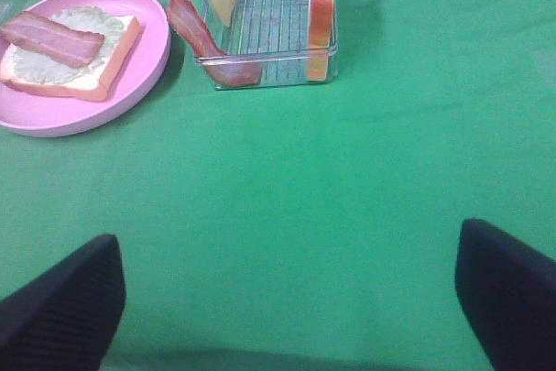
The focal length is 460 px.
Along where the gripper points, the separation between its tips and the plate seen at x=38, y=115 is thirty-three centimetres.
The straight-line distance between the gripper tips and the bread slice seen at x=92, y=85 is thirty-seven centimetres.
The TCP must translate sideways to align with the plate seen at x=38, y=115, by twenty-three centimetres left.
